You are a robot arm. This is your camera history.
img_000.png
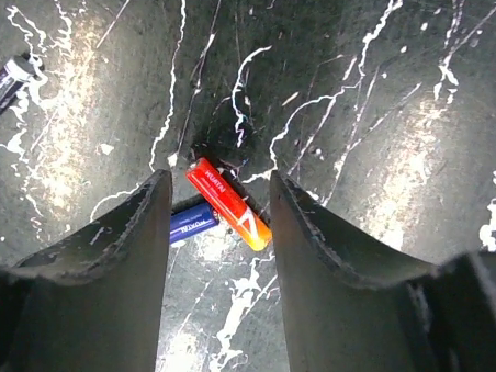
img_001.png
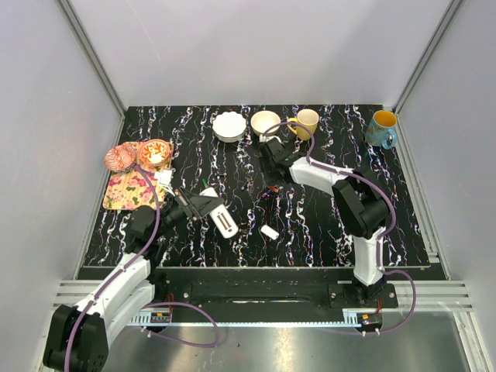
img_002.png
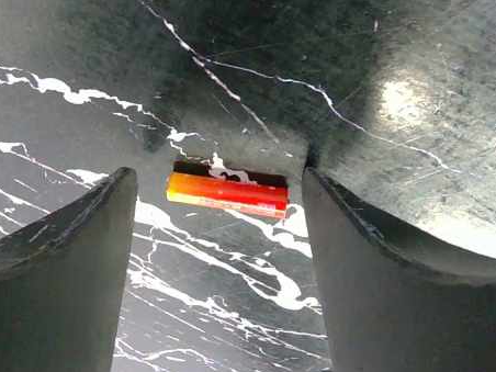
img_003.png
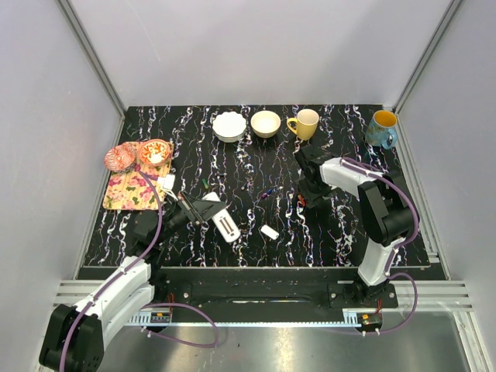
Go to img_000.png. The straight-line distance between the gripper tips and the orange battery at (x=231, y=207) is 20 mm.
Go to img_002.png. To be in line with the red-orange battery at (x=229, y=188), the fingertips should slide 3 mm right.
